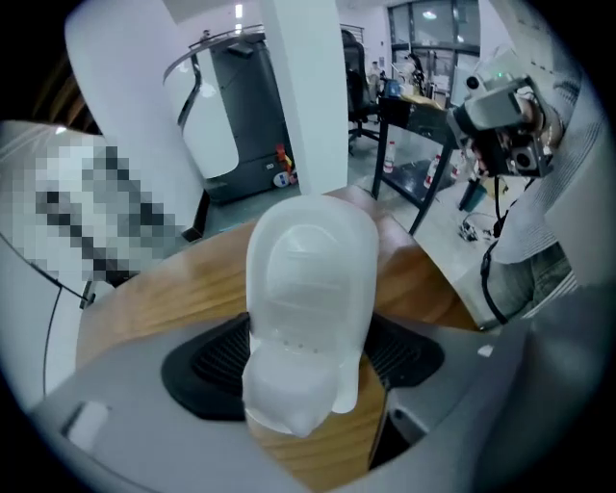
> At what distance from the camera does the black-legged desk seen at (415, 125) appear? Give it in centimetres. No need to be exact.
53 cm
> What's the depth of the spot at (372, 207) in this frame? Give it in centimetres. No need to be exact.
22 cm
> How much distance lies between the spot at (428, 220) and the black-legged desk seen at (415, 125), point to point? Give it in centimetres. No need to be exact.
83 cm
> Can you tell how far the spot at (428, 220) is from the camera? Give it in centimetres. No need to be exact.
105 cm
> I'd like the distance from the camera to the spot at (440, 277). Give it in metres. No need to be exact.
0.13 m
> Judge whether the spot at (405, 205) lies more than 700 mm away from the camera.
yes
